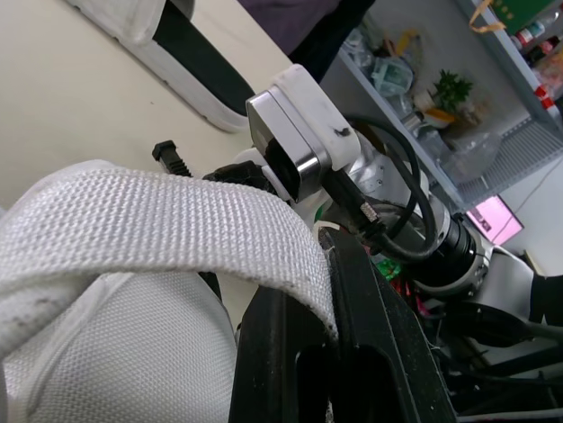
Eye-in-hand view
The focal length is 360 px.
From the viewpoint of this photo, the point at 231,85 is 35 cm away.
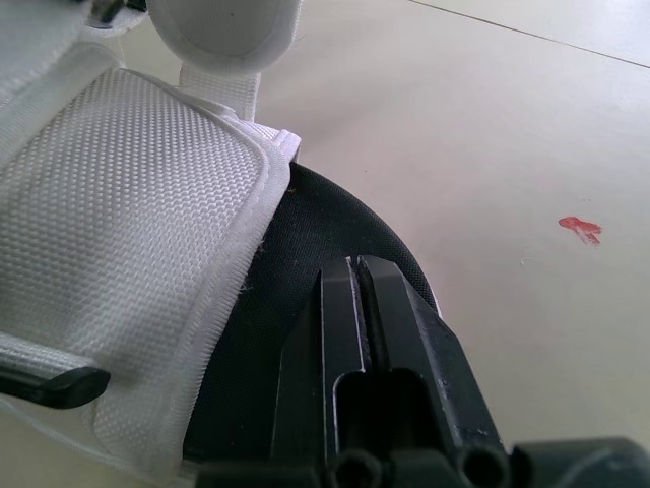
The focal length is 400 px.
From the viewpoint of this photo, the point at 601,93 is 17 cm away.
